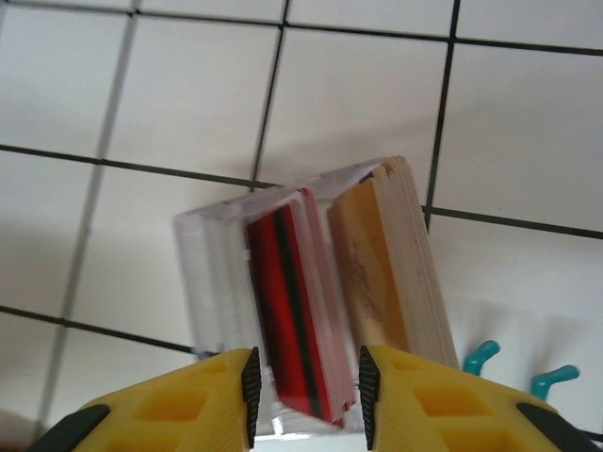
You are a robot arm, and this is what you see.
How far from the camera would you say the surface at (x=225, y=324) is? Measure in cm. around 15.3 centimeters
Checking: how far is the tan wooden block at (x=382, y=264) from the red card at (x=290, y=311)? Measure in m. around 0.044 meters
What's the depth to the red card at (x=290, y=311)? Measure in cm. around 15.0 centimeters
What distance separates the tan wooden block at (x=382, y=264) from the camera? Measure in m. around 0.128 meters
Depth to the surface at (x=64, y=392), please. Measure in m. around 0.217 meters
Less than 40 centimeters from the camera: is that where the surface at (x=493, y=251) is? yes
